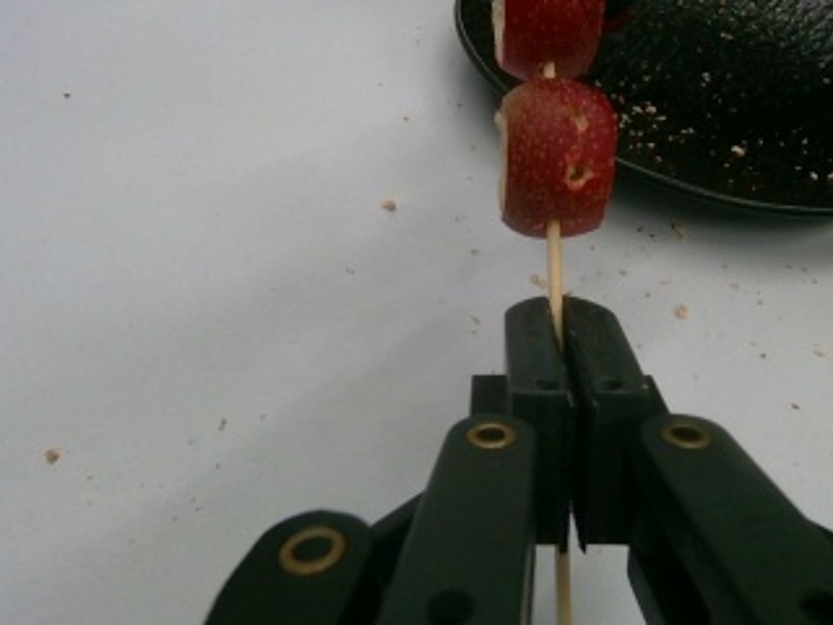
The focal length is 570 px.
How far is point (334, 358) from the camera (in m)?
0.147
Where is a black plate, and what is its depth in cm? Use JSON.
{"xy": [790, 115], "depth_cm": 23.2}
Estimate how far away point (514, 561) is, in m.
0.052
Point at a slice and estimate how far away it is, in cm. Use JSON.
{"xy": [555, 118], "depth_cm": 8.4}
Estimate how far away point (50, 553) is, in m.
0.112
